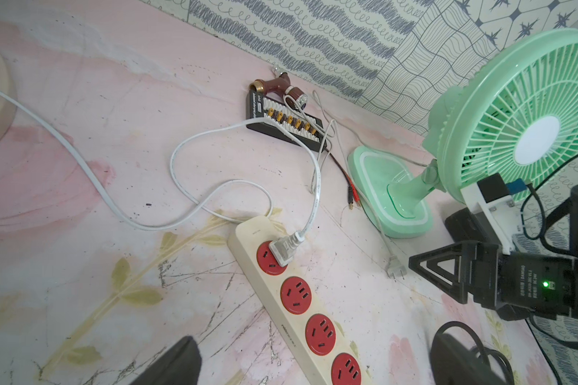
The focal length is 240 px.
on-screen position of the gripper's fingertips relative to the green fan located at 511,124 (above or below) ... below
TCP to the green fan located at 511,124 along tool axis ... 23.3 centimeters
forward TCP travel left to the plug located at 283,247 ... 14.8 centimeters
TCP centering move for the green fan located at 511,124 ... right 22.7 centimeters / up 4.3 centimeters
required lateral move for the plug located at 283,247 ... left
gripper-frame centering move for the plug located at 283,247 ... left 3.4 centimeters / down 5.9 centimeters
